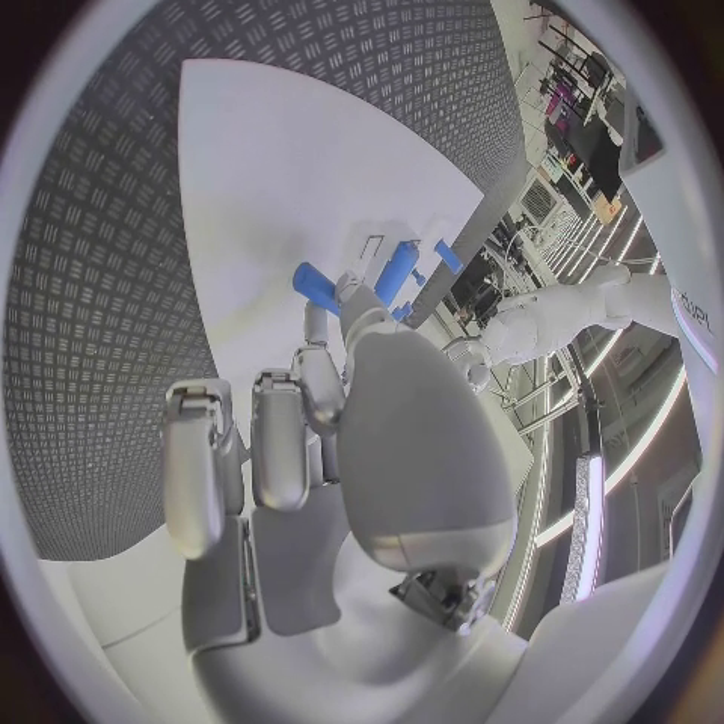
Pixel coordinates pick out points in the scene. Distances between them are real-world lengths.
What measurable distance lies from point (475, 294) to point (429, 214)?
1652mm

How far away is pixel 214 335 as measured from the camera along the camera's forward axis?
0.377ft

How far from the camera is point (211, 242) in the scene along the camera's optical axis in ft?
0.247

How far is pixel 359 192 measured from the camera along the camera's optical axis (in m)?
0.115

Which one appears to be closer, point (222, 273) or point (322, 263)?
point (222, 273)

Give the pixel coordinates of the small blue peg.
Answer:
(315, 285)

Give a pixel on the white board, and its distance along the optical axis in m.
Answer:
(258, 165), 0.066 m

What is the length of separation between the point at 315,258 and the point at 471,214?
31.6 cm

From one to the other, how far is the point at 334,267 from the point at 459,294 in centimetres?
180.5

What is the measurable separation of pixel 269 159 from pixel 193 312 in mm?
79

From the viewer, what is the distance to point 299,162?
0.077 m

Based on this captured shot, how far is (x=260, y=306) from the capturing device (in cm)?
12.9

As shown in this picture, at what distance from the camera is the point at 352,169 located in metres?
0.099

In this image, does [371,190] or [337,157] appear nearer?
[337,157]

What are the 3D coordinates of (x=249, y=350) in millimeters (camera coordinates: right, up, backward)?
(-87, 7, -153)

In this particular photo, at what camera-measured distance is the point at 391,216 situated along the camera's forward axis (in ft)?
0.508

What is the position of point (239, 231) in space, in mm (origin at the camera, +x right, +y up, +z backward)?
(-57, 51, -82)

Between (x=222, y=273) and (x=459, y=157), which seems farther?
(x=459, y=157)

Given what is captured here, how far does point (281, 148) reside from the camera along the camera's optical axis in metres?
0.067
